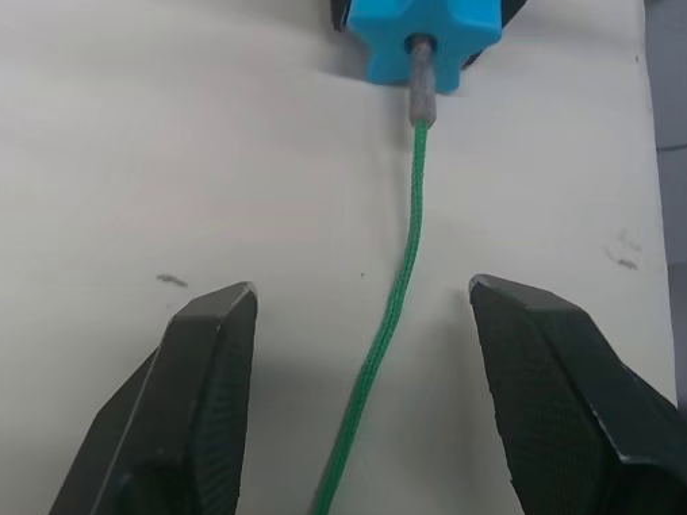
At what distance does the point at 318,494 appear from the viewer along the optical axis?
0.092 metres

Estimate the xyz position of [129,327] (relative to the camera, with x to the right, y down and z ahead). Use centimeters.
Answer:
(-4.1, 1.3, 9.9)

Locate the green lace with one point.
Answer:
(388, 325)

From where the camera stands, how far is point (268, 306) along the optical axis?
0.341 feet

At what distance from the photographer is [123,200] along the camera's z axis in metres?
0.109

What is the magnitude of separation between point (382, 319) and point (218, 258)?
3.5 centimetres

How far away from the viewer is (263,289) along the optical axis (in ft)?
0.345

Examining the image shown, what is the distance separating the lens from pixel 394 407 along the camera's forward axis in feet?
0.329

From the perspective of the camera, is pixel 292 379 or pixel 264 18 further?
pixel 264 18

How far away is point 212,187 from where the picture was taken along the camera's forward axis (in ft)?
0.370

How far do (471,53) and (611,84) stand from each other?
0.168ft

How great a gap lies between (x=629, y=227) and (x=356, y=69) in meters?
0.075

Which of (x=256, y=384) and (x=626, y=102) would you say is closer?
(x=256, y=384)

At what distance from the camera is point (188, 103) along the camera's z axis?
121 mm

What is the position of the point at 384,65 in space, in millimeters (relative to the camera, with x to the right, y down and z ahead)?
(9, -45, 123)

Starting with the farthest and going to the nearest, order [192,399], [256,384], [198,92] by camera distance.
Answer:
1. [198,92]
2. [256,384]
3. [192,399]

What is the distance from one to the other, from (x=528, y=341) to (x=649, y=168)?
8.4 centimetres

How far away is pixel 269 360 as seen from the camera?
3.92 inches
